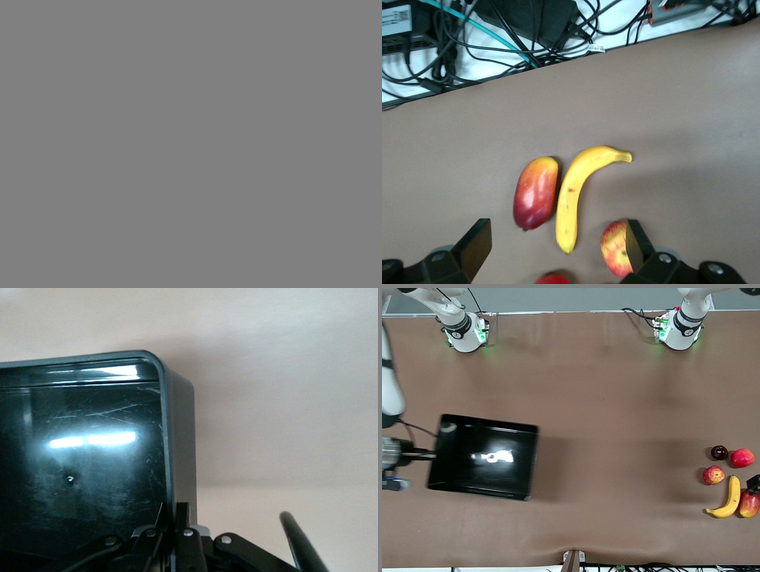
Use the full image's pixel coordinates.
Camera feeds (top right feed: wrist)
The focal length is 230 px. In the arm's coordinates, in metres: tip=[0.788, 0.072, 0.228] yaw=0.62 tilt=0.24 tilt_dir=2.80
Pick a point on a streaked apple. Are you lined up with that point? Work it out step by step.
Streaked apple: at (618, 249)
Going straight down, the gripper lands at: (586, 195)
Gap right in the image ≈ 0.048 m
Gap up in the image ≈ -0.069 m
Image right, in the arm's axes = (cos(yaw), sin(yaw)) = (cos(0.62), sin(0.62)) = (0.814, 0.581)
Image up, in the arm's axes = (-sin(yaw), cos(yaw)) = (-0.581, 0.814)
Move = gap right · image right + gap up · image up = 0.048 · (0.814, 0.581) + (-0.069) · (-0.581, 0.814) = (0.079, -0.028) m
New position = tip + move = (0.788, 0.072) + (0.079, -0.028) = (0.867, 0.044) m
Distance to move = √(0.079² + (-0.028)²) = 0.084 m
Lined up (within 0.02 m)? 0.084 ≥ 0.02, so no
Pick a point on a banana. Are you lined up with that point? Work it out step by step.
Banana: at (577, 196)
Going straight down, the gripper lands at: (586, 195)
Gap right in the image ≈ -0.012 m
Gap up in the image ≈ 0.002 m
Image right, in the arm's axes = (cos(yaw), sin(yaw)) = (cos(0.62), sin(0.62)) = (0.814, 0.581)
Image up, in the arm's axes = (-sin(yaw), cos(yaw)) = (-0.581, 0.814)
Move = gap right · image right + gap up · image up = -0.012 · (0.814, 0.581) + 0.002 · (-0.581, 0.814) = (-0.011, -0.005) m
New position = tip + move = (0.788, 0.072) + (-0.011, -0.005) = (0.777, 0.067) m
Distance to move = √((-0.011)² + (-0.005)²) = 0.012 m
Lined up (within 0.02 m)? 0.012 < 0.02, so yes
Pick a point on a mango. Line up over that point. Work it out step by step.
Mango: at (536, 191)
Going straight down, the gripper lands at: (586, 195)
Gap right in the image ≈ -0.071 m
Gap up in the image ≈ 0.010 m
Image right, in the arm's axes = (cos(yaw), sin(yaw)) = (cos(0.62), sin(0.62)) = (0.814, 0.581)
Image up, in the arm's axes = (-sin(yaw), cos(yaw)) = (-0.581, 0.814)
Move = gap right · image right + gap up · image up = -0.071 · (0.814, 0.581) + 0.010 · (-0.581, 0.814) = (-0.064, -0.033) m
New position = tip + move = (0.788, 0.072) + (-0.064, -0.033) = (0.724, 0.039) m
Distance to move = √((-0.064)² + (-0.033)²) = 0.072 m
Already lined up (within 0.02 m)? 0.072 ≥ 0.02, so no
